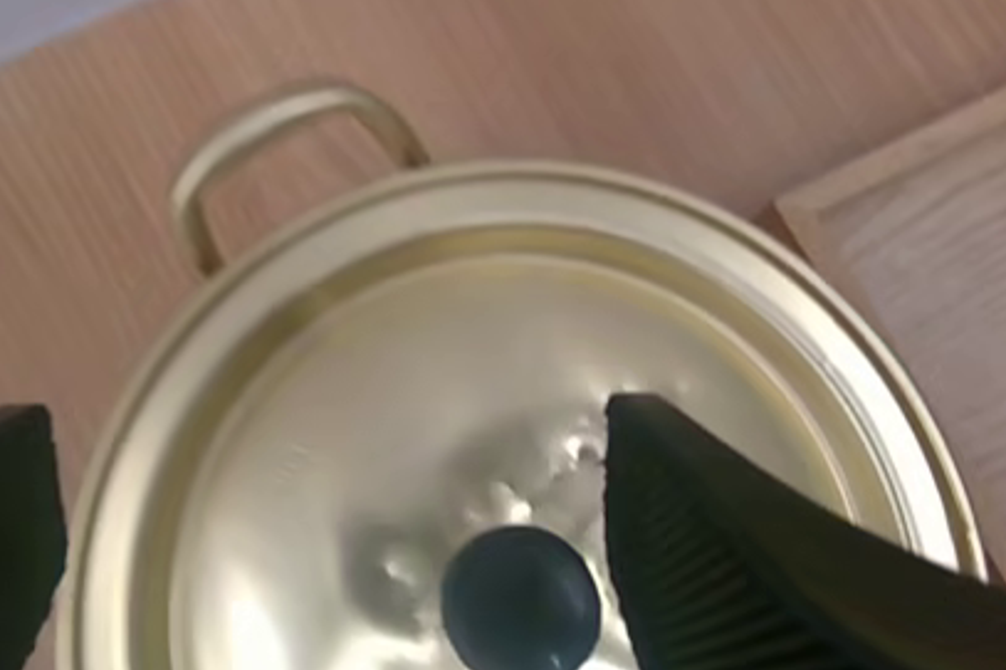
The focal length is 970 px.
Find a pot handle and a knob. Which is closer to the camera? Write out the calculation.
Pot handle: pixel (275, 114), depth ≈ 19.0 cm
Knob: pixel (520, 609), depth ≈ 15.4 cm
Comparison: 15.4 < 19.0
Closer to the camera: knob
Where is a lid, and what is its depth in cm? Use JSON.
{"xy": [354, 495], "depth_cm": 18.9}
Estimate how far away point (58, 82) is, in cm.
29.5
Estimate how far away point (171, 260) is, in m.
0.278
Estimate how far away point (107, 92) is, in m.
0.294
